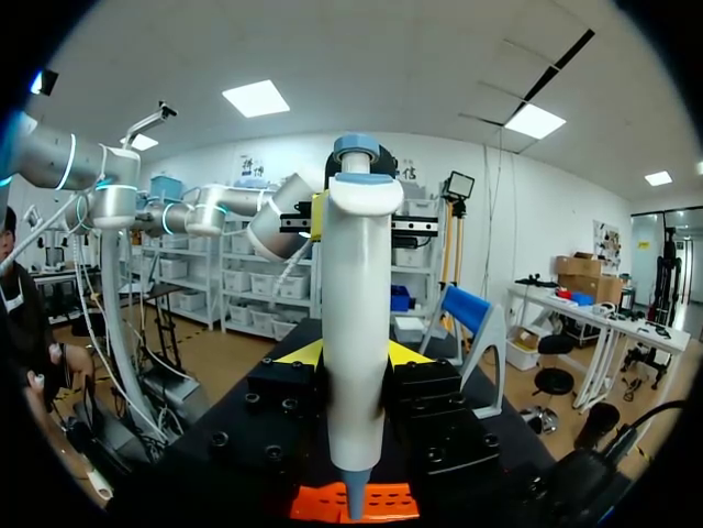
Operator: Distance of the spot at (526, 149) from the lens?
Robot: about 231 cm
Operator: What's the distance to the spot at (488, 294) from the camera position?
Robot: about 263 cm
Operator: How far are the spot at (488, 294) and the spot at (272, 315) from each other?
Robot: about 261 cm
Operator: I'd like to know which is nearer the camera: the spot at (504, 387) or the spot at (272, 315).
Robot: the spot at (504, 387)
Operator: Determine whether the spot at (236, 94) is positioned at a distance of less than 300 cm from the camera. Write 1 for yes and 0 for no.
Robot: 1
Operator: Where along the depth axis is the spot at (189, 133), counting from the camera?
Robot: about 236 cm
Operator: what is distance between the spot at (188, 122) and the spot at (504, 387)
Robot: about 461 cm
